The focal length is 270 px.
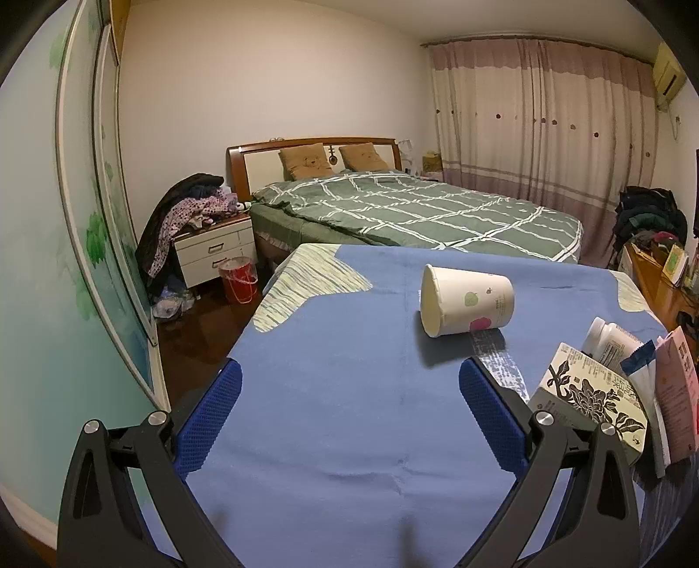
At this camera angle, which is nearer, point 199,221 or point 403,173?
point 199,221

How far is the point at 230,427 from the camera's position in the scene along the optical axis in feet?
0.54

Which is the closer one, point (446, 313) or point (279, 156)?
point (446, 313)

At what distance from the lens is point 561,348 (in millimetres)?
168

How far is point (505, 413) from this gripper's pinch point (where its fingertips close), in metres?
0.08

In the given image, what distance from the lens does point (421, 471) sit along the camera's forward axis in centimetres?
13.4

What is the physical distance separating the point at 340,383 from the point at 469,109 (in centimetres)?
344.4

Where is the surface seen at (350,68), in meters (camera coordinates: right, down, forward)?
(0.039, -2.261, 2.093)

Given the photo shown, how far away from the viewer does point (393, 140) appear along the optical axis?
8.971 ft

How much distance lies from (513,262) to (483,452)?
0.951 ft

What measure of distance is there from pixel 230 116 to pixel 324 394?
2290 millimetres

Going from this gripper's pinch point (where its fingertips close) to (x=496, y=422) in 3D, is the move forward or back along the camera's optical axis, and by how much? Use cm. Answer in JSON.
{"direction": "back", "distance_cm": 5.7}

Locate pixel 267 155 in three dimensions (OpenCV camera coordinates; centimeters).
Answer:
(-65.6, -108.8, 195.7)

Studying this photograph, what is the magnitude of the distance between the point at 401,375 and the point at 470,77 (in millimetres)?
3544

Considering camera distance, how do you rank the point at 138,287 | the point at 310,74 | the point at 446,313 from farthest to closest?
the point at 310,74 → the point at 138,287 → the point at 446,313

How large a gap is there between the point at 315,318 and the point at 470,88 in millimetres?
3455

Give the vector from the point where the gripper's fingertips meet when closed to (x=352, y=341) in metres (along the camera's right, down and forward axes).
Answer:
(0.006, 0.015, 0.119)

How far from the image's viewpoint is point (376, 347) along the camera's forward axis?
0.24m

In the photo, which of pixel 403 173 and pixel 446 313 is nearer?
pixel 446 313

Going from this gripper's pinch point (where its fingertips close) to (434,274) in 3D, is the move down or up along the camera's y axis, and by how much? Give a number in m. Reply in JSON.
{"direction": "up", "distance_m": 0.047}

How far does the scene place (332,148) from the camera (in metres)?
2.31

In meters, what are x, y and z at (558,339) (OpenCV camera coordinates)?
(0.227, 0.055, 0.219)

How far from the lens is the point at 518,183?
2.34 metres

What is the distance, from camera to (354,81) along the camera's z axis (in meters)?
2.19

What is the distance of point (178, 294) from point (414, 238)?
1.56 m

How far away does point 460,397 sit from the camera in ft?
0.60

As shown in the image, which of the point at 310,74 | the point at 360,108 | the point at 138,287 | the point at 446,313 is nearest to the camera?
the point at 446,313
